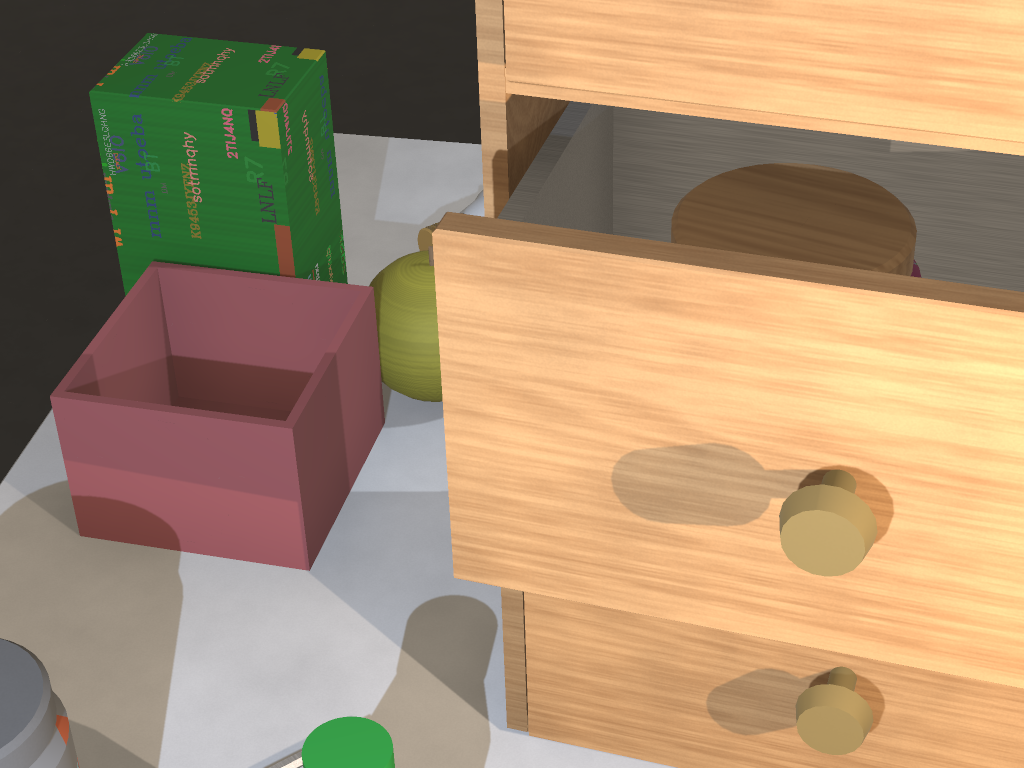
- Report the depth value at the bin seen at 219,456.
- 83.1 cm from the camera.
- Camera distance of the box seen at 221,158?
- 88.6 cm, roughly.
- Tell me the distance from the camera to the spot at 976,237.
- 66.9 cm from the camera.
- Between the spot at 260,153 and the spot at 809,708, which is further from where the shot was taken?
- Probably the spot at 260,153.
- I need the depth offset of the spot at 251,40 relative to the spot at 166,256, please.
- By about 252.9 cm.
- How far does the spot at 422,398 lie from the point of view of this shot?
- That's 94.1 cm.
